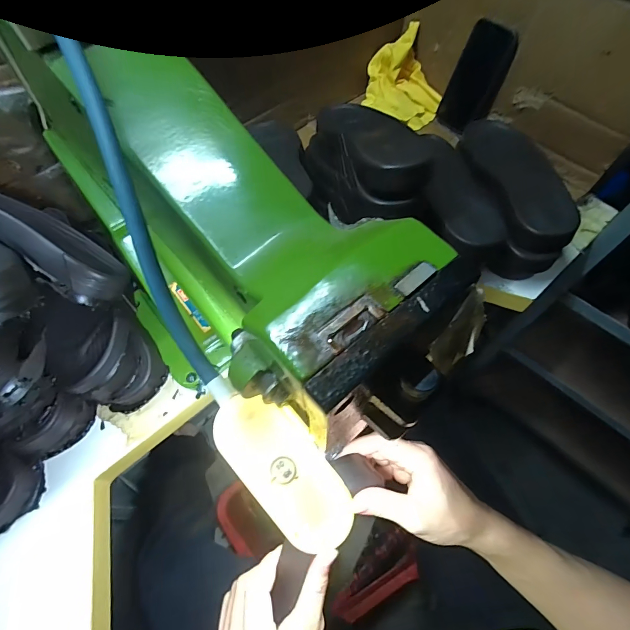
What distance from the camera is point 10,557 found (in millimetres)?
385

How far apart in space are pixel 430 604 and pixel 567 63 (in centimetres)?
99.5

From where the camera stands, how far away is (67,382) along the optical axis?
403 mm

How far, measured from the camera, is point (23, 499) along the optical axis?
0.395 metres

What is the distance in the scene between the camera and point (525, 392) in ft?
3.418

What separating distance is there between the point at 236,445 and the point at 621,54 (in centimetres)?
70.2

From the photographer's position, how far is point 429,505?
28.8cm

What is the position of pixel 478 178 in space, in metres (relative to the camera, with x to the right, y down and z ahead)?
(0.243, -0.203, 0.531)

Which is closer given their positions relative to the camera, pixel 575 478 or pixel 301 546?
pixel 301 546

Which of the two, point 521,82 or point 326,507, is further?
point 521,82

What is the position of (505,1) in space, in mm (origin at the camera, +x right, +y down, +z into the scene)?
(297, -488, 556)

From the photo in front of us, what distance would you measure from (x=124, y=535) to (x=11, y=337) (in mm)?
708

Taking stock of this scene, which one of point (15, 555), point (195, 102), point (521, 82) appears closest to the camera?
point (195, 102)

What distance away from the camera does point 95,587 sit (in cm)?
37.0

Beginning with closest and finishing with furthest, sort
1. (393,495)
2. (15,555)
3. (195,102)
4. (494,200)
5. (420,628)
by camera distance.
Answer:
1. (195,102)
2. (393,495)
3. (15,555)
4. (494,200)
5. (420,628)

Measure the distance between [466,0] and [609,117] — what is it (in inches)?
11.92

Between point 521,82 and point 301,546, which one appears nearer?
point 301,546

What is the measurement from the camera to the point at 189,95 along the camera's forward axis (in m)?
0.185

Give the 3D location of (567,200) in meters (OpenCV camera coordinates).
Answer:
(0.344, -0.155, 0.486)

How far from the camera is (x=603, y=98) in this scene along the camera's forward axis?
1.738ft

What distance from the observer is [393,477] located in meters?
0.348

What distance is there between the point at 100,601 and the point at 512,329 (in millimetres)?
865

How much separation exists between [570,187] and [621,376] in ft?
1.281
